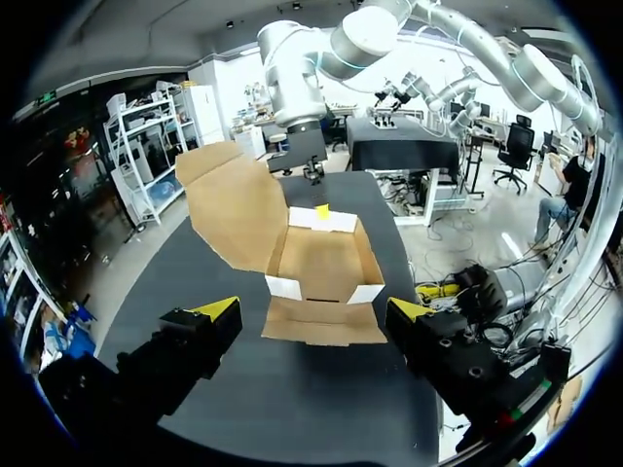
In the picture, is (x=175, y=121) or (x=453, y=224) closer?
(x=453, y=224)

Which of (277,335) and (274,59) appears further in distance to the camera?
(274,59)

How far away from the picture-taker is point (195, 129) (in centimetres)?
324.7

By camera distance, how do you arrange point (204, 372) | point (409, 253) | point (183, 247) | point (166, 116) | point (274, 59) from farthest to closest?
point (166, 116) > point (409, 253) > point (183, 247) > point (274, 59) > point (204, 372)

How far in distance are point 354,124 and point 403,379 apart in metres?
1.93

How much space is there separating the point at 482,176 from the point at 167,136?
5.41 m

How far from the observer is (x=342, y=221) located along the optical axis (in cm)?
41.4

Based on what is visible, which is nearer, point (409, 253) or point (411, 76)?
point (409, 253)

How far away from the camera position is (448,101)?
0.94 meters

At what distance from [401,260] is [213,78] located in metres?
5.31

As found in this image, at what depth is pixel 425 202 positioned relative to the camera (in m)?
1.52

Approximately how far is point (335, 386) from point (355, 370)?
0.118 feet

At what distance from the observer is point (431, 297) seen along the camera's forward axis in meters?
1.01

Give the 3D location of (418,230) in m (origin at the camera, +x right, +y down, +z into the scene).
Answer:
(0.875, 0.015, 1.566)

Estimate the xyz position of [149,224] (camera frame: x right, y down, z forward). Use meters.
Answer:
(-2.596, -0.063, 2.496)

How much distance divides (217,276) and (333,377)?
12.25 inches

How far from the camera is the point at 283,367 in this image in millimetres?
241

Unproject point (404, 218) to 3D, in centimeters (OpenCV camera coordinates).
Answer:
(76.5, -8.3, 161.3)

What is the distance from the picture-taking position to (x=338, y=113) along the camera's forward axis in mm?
3882

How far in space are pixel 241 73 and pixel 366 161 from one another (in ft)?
15.89

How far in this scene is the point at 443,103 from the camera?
0.97 m

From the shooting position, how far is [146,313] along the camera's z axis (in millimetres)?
322

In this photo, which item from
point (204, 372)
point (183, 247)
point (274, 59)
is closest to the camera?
point (204, 372)
